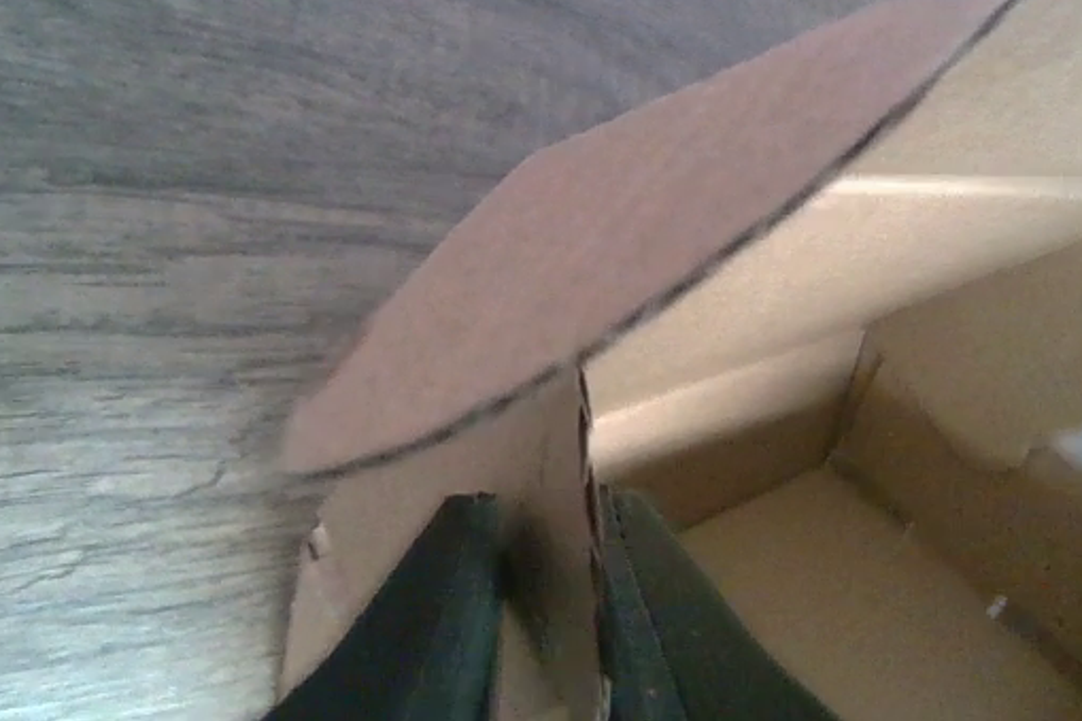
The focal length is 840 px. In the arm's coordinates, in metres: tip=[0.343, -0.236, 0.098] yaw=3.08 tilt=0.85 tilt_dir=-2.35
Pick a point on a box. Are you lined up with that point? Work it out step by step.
Box: pixel (883, 466)
Where the gripper would land, going straight down: (277, 476)
Offset right in the picture ≈ 0.170 m
Offset up in the picture ≈ -0.007 m
Picture right, in the arm's axes = (cos(yaw), sin(yaw)) = (cos(3.08), sin(3.08)) = (-0.998, 0.062)
Picture up, in the arm's axes = (-sin(yaw), cos(yaw)) = (-0.062, -0.998)
Move = offset right × picture right + offset up × picture up = 0.170 × (-0.998, 0.062) + (-0.007) × (-0.062, -0.998) = (-0.169, 0.018) m
Goal = tip + move = (0.343, -0.236) + (-0.169, 0.018) = (0.174, -0.218) m
Length of the move = √((-0.169)² + 0.018²) = 0.170 m
Lined up (within 0.02 m)? 0.170 ≥ 0.02, so no
